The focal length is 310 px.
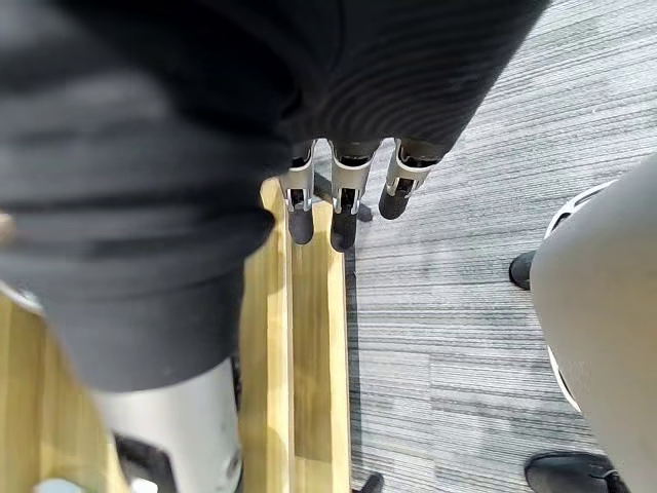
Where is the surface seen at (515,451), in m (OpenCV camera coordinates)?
(0.308, 0.298, 0.480)

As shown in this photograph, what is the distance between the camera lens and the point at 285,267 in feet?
1.35

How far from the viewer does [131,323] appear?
0.05m

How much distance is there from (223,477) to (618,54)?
705 millimetres

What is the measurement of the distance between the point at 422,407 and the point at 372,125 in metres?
0.58

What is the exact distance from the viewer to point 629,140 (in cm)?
43.4

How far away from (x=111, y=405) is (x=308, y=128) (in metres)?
0.07

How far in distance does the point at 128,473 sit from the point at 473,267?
1.833 feet

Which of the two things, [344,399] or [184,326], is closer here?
[184,326]

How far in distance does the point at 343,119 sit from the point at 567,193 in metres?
0.54

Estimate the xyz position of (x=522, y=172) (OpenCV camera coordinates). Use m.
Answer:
(0.330, -0.145, 0.498)

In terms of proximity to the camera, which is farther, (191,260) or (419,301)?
(419,301)

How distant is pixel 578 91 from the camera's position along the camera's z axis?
469 millimetres

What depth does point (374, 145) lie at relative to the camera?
4.29 inches

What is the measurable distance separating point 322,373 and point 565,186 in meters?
0.49

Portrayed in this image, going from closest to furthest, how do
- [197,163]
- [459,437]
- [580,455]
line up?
1. [197,163]
2. [580,455]
3. [459,437]

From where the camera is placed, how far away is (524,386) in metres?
0.48

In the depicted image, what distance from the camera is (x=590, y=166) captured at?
1.491 ft

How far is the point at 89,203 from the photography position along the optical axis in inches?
1.73

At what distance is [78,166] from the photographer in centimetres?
4.2

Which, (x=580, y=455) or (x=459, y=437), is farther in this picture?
(x=459, y=437)

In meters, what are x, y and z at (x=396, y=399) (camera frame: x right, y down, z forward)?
(0.145, 0.258, 0.577)

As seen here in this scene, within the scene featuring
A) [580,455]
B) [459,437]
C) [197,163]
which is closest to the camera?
[197,163]
